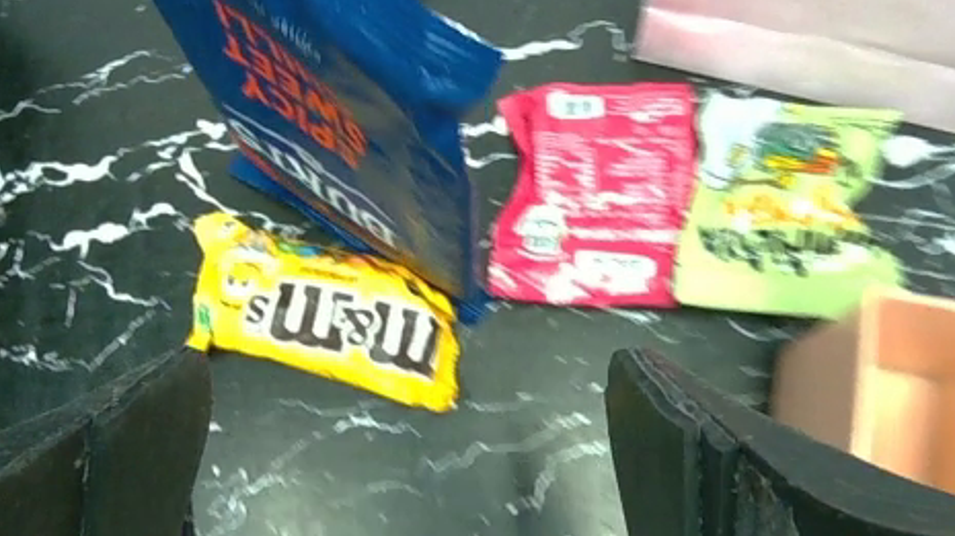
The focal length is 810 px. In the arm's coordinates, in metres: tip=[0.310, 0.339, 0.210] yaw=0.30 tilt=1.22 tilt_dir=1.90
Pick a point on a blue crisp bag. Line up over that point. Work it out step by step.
Blue crisp bag: pixel (344, 87)
Going straight down, the gripper lands at: (459, 466)
Error right in the image: about -0.022 m
Error up in the image: about 0.081 m
Image right, in the arm's axes = (cos(yaw), sin(yaw)) = (cos(0.30), sin(0.30)) = (0.955, 0.296)
Image up, in the arm's axes = (-sin(yaw), cos(yaw)) = (-0.296, 0.955)
Move = error right * image right + error up * image up = -0.022 * (0.955, 0.296) + 0.081 * (-0.296, 0.955) = (-0.045, 0.071) m
New position = tip + move = (0.310, 0.339) + (-0.045, 0.071) = (0.265, 0.410) m
Length of the move = sqrt((-0.045)^2 + 0.071^2) = 0.084 m
Already lined up (within 0.02 m)? 0.084 >= 0.02, so no
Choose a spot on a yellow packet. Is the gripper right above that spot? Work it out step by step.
Yellow packet: pixel (354, 319)
Going straight down, the gripper lands at: (459, 466)
Error right in the image: about -0.041 m
Error up in the image: about 0.056 m
Image right, in the arm's axes = (cos(yaw), sin(yaw)) = (cos(0.30), sin(0.30)) = (0.955, 0.296)
Image up, in the arm's axes = (-sin(yaw), cos(yaw)) = (-0.296, 0.955)
Move = error right * image right + error up * image up = -0.041 * (0.955, 0.296) + 0.056 * (-0.296, 0.955) = (-0.056, 0.041) m
New position = tip + move = (0.310, 0.339) + (-0.056, 0.041) = (0.254, 0.380) m
Length of the move = sqrt((-0.056)^2 + 0.041^2) = 0.069 m
Lined up (within 0.02 m)? 0.069 >= 0.02, so no
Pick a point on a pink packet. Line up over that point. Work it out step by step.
Pink packet: pixel (586, 233)
Going straight down, the gripper lands at: (459, 466)
Error right in the image: about 0.054 m
Error up in the image: about 0.093 m
Image right, in the arm's axes = (cos(yaw), sin(yaw)) = (cos(0.30), sin(0.30)) = (0.955, 0.296)
Image up, in the arm's axes = (-sin(yaw), cos(yaw)) = (-0.296, 0.955)
Move = error right * image right + error up * image up = 0.054 * (0.955, 0.296) + 0.093 * (-0.296, 0.955) = (0.024, 0.105) m
New position = tip + move = (0.310, 0.339) + (0.024, 0.105) = (0.334, 0.444) m
Length of the move = sqrt(0.024^2 + 0.105^2) = 0.108 m
Already lined up (within 0.02 m)? 0.108 >= 0.02, so no
